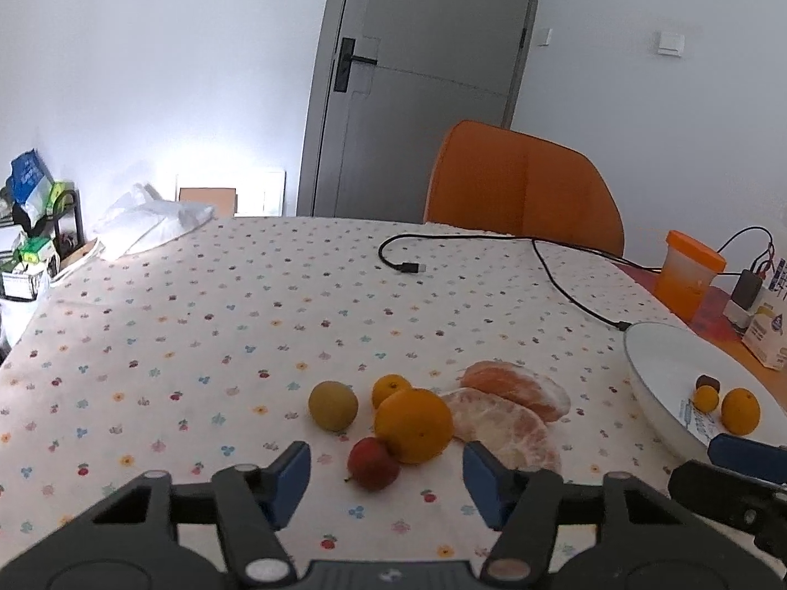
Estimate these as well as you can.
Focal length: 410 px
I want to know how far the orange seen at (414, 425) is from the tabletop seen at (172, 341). ~175 mm
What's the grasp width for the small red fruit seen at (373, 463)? Around 23 mm across.
